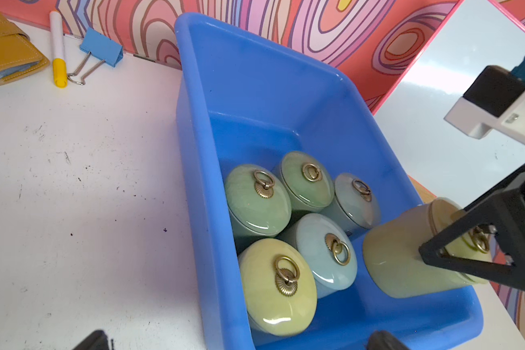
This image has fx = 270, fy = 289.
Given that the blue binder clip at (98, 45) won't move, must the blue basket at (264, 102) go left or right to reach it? left
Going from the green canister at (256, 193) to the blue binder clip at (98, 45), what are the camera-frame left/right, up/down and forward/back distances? left by 0.222 m, up by 0.202 m, forward by 0.124 m
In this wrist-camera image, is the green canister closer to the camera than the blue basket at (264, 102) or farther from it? closer
